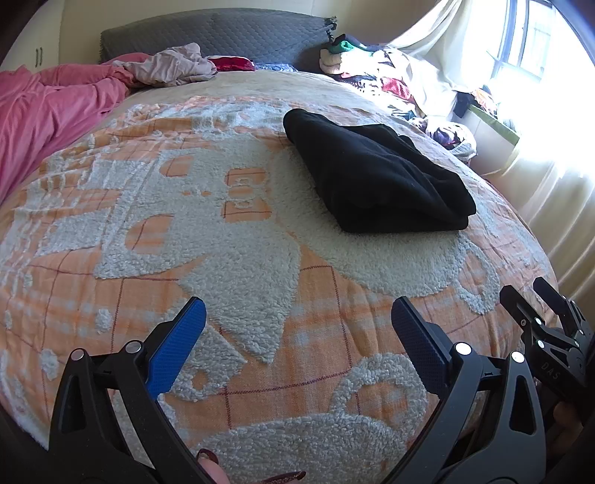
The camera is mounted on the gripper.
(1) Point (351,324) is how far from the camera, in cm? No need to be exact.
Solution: It's about 15 cm away.
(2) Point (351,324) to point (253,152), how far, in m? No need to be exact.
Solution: Close to 0.26 m.
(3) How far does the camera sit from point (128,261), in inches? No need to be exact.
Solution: Somewhere near 6 in.
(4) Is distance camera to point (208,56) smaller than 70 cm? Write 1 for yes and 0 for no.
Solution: 0
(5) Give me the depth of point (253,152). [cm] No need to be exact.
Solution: Maybe 30 cm.
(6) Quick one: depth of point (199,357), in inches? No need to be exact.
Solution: Roughly 5 in from the viewpoint.
